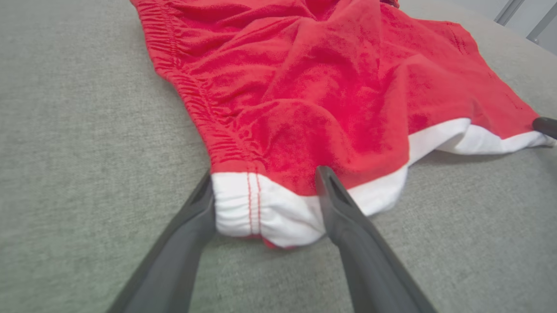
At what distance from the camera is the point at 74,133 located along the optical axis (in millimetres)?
115

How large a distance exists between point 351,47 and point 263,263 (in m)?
0.135

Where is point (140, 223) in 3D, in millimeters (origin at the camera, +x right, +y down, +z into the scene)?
(-58, 28, 98)

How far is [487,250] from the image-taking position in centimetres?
12.4

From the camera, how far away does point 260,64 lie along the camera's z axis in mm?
150

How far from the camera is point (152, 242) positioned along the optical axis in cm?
9.5

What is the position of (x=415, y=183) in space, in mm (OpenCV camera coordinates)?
(81, 16, 139)

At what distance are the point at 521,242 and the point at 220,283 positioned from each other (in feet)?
0.548

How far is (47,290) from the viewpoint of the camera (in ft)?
0.261

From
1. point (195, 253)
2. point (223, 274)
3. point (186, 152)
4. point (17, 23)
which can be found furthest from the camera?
point (17, 23)

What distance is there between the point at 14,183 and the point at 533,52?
0.582m

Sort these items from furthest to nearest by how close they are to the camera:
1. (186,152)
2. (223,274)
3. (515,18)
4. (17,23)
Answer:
(515,18)
(17,23)
(186,152)
(223,274)

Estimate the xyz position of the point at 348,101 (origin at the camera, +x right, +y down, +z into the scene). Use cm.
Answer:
(4.3, -3.3, 14.4)

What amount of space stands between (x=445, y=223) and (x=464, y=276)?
2.7 centimetres

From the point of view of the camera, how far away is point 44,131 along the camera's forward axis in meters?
0.112

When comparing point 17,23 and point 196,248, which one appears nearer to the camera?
point 196,248

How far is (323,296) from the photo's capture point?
98 mm

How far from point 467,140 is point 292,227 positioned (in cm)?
12.3

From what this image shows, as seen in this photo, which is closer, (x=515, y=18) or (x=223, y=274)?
(x=223, y=274)

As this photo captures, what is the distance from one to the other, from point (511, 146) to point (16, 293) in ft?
0.920

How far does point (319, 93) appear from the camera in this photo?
134 mm

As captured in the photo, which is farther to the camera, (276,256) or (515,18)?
(515,18)

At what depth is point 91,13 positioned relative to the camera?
0.187 m
